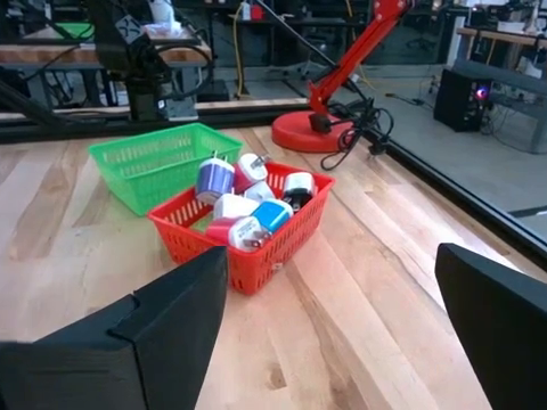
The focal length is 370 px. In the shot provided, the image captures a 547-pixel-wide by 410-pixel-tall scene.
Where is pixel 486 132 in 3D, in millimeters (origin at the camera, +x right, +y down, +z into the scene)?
(1902, -648, 3144)

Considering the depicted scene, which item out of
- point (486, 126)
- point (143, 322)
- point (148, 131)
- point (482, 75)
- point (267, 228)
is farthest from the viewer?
point (486, 126)

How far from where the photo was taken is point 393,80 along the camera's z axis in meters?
4.861

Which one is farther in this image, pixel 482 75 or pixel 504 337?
pixel 482 75

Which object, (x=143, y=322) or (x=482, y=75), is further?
(x=482, y=75)

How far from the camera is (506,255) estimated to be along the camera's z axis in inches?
14.12

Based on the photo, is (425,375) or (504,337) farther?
(425,375)

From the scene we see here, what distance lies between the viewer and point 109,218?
42.6 cm

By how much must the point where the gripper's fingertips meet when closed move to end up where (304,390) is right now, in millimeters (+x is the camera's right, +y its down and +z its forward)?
(0, 104, 135)

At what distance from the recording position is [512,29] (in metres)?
3.057

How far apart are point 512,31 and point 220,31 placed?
2.918 meters

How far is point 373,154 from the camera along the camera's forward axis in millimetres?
566

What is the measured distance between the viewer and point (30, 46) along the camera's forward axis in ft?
4.869

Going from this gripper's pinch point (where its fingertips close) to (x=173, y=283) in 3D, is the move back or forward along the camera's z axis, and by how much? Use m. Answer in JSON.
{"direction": "back", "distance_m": 0.025}

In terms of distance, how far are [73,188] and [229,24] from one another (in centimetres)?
411.6

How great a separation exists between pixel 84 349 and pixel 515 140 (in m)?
3.607

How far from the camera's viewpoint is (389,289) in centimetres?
32.1

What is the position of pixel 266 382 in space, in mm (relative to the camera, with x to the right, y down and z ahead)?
(-4, 118, 249)

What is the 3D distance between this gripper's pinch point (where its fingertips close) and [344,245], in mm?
278

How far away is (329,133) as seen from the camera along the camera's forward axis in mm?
592

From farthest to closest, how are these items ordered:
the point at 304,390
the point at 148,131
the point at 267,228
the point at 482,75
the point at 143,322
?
the point at 482,75, the point at 148,131, the point at 267,228, the point at 304,390, the point at 143,322

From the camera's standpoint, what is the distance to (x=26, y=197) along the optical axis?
0.468 meters

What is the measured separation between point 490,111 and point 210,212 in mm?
3512

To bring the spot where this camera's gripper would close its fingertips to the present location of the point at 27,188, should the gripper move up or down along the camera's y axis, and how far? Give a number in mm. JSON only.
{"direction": "up", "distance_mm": 39}

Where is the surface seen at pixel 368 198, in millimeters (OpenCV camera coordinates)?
(122, -8, 464)

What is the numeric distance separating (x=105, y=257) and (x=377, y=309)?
0.255m

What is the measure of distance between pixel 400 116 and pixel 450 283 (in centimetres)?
376.0
